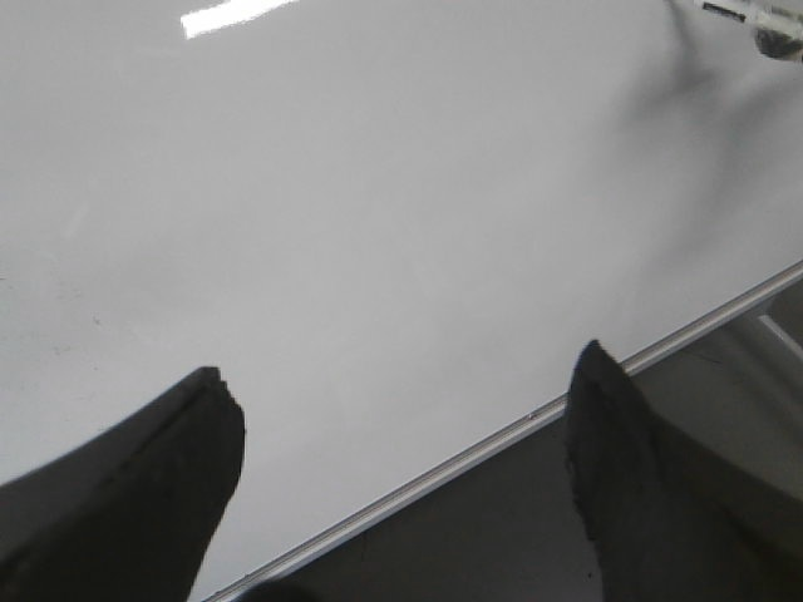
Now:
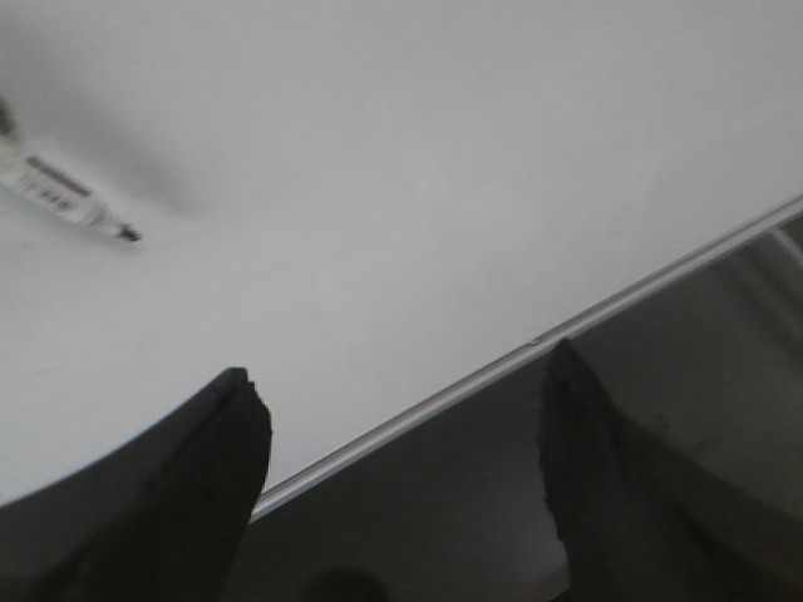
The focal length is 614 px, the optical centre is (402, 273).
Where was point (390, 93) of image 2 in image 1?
[397, 195]
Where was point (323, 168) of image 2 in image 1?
[341, 256]
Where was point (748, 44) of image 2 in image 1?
[699, 154]
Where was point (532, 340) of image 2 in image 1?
[527, 411]
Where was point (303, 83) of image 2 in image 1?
[326, 188]
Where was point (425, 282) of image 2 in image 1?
[429, 355]
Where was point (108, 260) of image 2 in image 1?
[161, 331]
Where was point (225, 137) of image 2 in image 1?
[262, 230]
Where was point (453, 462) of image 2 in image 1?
[465, 554]
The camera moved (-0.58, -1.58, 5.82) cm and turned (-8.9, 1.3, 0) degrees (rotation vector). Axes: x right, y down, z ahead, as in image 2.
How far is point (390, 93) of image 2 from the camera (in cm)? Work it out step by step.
Same point in image 1: (397, 195)
Lens distortion: small
Corrected for the turn = (397, 195) rotated by (8.9, -1.3, 0) degrees = (383, 95)
Shift in x = 383 − 390 = -7 px, too small to triangulate
Estimated depth ≈ 32.2 cm
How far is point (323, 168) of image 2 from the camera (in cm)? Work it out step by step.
Same point in image 1: (341, 256)
Lens distortion: small
Corrected for the turn = (341, 256) rotated by (8.9, -1.3, 0) degrees = (326, 159)
Shift in y = 159 − 168 = -9 px, too small to triangulate
Estimated depth ≈ 32.8 cm
